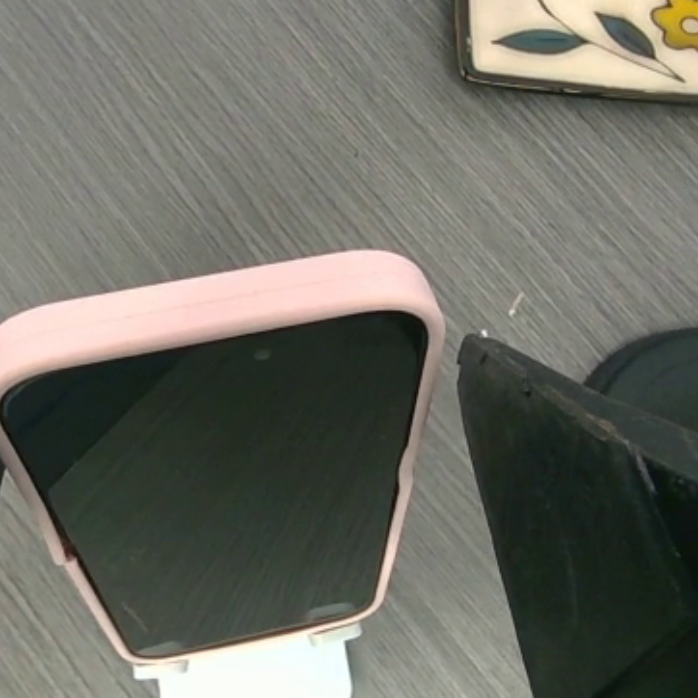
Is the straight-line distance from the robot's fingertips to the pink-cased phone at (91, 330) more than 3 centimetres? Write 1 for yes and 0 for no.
1

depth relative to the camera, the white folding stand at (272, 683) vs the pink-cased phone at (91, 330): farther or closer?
Farther.

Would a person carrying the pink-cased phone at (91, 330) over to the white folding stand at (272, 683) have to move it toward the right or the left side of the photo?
Right.

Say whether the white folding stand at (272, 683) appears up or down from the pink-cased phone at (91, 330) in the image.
Down.

